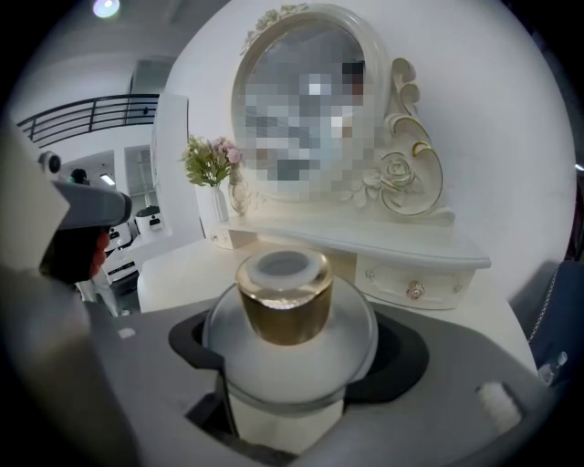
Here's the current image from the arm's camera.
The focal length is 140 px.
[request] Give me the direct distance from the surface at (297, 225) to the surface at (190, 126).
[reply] approximately 46.2 inches
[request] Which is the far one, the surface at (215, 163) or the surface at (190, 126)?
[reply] the surface at (190, 126)
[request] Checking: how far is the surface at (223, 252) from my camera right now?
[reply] approximately 16.9 inches
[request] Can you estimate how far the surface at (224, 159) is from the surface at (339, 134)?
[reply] approximately 13.5 inches
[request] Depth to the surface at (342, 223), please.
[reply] approximately 10.8 inches
